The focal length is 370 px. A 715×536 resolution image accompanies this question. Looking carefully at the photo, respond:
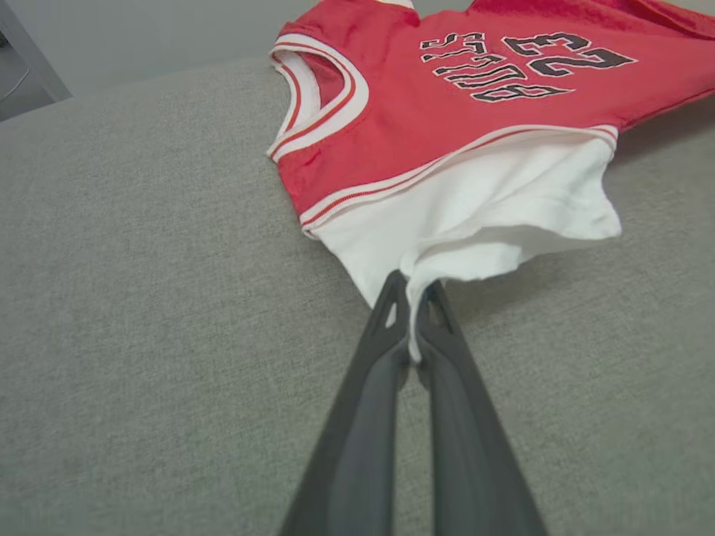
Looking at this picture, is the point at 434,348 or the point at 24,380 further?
the point at 24,380

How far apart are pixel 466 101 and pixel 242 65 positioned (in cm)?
22.1

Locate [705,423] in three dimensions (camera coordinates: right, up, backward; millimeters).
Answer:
(153, -70, -142)

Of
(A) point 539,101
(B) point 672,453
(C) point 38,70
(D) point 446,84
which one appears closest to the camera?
(B) point 672,453

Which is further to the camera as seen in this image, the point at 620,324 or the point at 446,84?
the point at 446,84

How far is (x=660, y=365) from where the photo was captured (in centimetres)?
15.4

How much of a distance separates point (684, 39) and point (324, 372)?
0.40 metres

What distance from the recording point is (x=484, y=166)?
169 mm

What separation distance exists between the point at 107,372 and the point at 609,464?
225mm

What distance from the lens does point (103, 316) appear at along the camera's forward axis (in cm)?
19.5

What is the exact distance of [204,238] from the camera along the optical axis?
0.21m

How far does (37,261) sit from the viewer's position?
0.727ft

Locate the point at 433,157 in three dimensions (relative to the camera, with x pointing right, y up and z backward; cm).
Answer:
(4.3, 6.3, -20.2)

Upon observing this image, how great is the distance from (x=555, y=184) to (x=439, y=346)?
0.09m

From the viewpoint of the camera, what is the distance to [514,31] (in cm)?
32.4

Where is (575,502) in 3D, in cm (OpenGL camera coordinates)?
(8.6, -9.4, -13.5)

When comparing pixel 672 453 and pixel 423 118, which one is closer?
pixel 672 453

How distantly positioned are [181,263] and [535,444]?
0.20m

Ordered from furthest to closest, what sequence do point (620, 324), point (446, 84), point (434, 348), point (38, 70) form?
1. point (38, 70)
2. point (446, 84)
3. point (620, 324)
4. point (434, 348)

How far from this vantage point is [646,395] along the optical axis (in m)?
0.15

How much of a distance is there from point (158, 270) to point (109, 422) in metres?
0.08

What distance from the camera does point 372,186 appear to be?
0.19m

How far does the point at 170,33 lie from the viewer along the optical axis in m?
0.53
